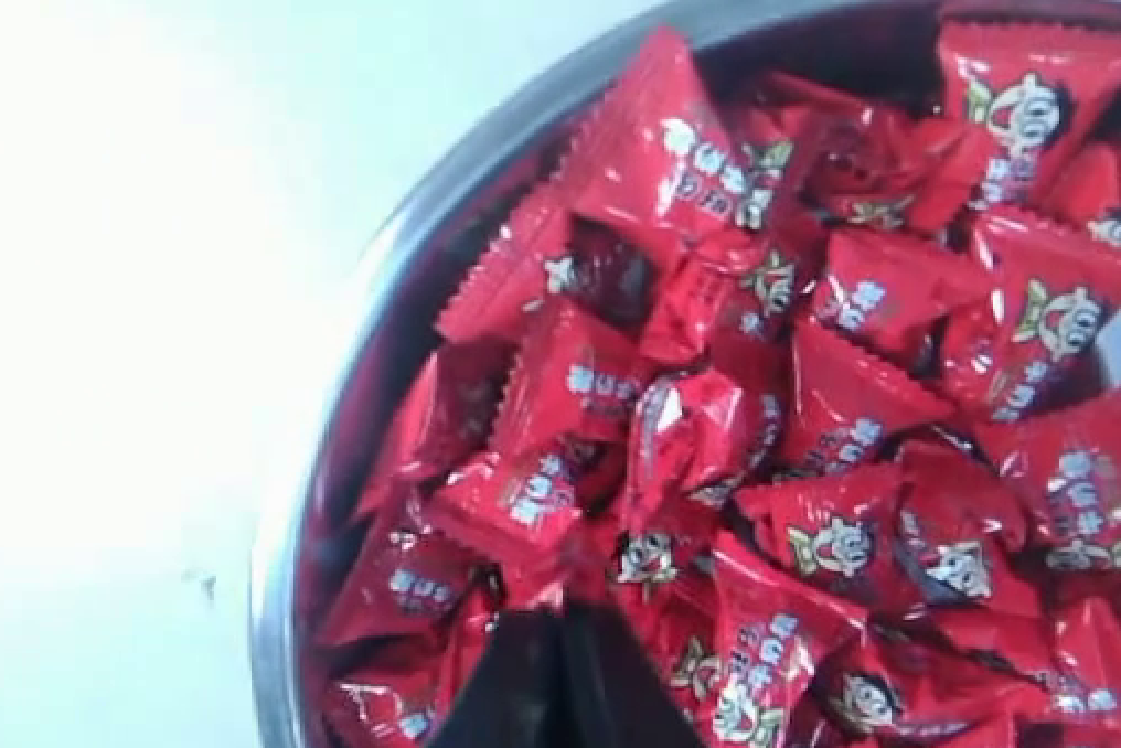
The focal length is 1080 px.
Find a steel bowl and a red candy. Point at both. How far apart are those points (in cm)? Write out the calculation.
Steel bowl: pixel (846, 12), depth ~ 16.0 cm
Red candy: pixel (1033, 82), depth ~ 16.9 cm
Difference in the image plane ~ 3.2 cm
Depth difference = 16.9 - 16.0 = 0.9 cm
Straight-line distance = sqrt(difference in the image plane**2 + depth difference**2) = sqrt(3.2**2 + 0.9**2) = 3.3 cm
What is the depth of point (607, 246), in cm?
19.5
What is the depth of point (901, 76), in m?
0.176
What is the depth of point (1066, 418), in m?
0.186
